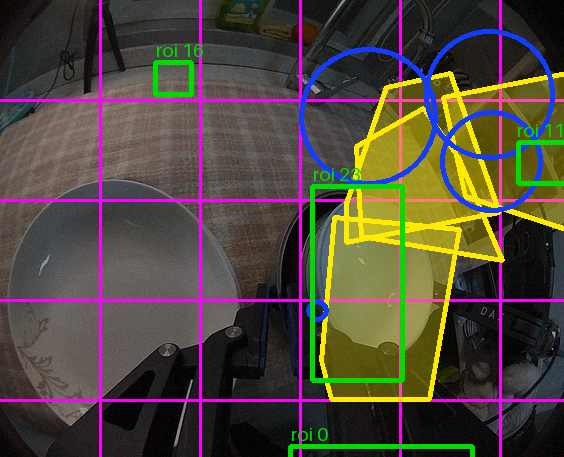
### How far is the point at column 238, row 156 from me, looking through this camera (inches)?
about 9.0 in

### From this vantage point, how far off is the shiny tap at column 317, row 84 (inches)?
about 12.0 in

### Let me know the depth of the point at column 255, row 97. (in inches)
about 11.3 in

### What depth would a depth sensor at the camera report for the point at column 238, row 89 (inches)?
about 11.1 in

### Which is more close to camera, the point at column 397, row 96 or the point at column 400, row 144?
the point at column 397, row 96

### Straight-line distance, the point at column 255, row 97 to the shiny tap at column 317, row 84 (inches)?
about 4.5 in

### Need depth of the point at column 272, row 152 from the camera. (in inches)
about 9.8 in

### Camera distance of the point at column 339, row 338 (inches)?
about 2.9 in

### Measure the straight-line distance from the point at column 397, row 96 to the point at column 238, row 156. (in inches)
about 14.8 in

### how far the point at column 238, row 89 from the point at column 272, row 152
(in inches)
about 5.6 in

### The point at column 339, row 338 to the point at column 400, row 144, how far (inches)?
about 20.7 in

